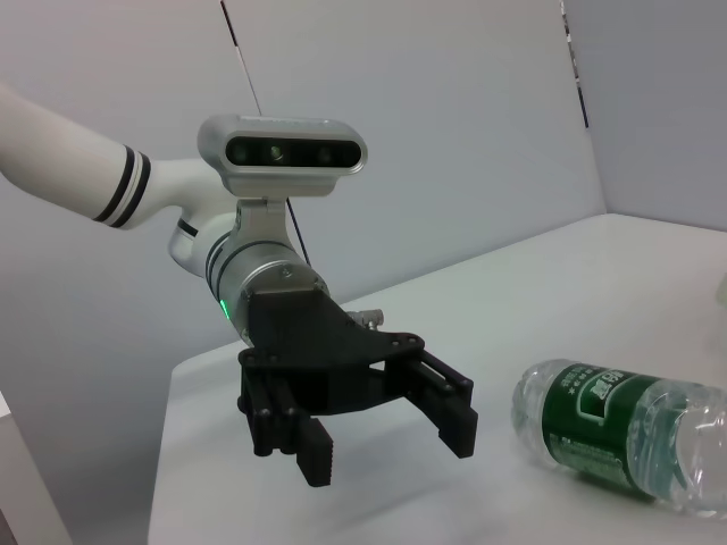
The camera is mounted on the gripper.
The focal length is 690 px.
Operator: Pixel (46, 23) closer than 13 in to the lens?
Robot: no
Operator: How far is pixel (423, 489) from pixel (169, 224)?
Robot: 19.8 in
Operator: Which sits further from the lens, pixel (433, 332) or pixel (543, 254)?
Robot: pixel (543, 254)
